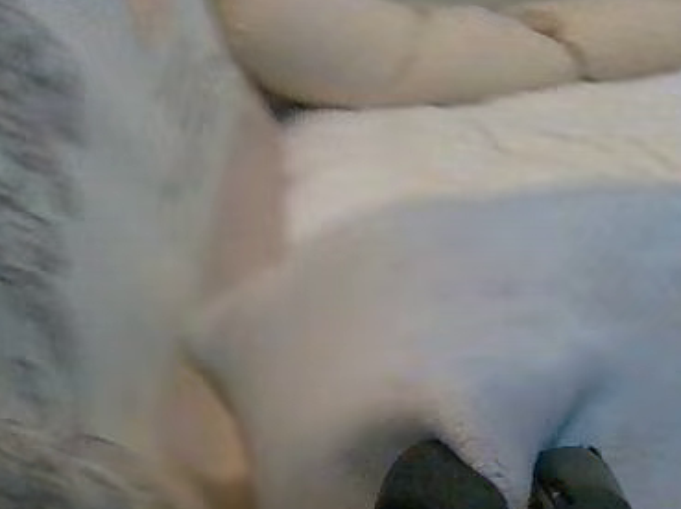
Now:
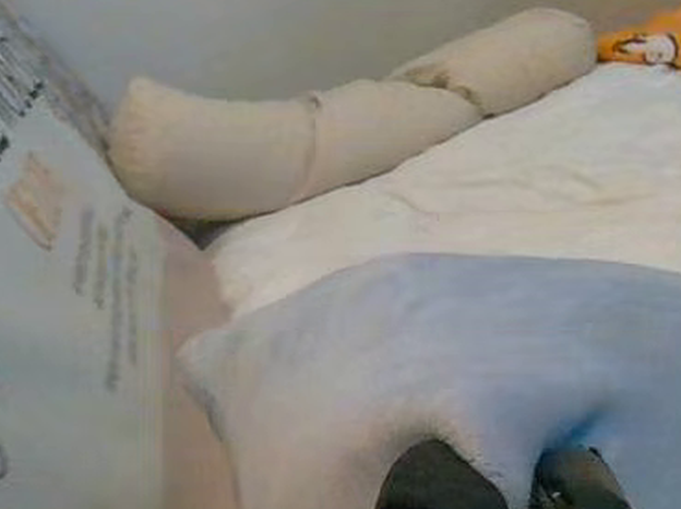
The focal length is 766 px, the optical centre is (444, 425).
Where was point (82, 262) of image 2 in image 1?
[169, 80]
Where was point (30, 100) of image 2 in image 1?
out of view
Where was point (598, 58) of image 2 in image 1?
out of view
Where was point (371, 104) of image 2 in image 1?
[479, 32]
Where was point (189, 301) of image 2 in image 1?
[253, 161]
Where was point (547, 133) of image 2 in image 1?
[640, 109]
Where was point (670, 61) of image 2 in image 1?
out of view
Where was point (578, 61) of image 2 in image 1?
out of view
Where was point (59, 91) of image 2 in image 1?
out of view
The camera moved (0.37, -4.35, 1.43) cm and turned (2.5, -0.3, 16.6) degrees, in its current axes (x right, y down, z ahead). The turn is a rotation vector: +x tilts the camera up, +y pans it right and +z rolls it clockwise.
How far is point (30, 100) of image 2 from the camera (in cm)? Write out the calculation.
In image 1: out of view, so can't triangulate
Depth: about 72.9 cm
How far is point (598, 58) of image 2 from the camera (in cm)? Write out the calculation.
In image 1: out of view, so can't triangulate
Depth: about 119.2 cm
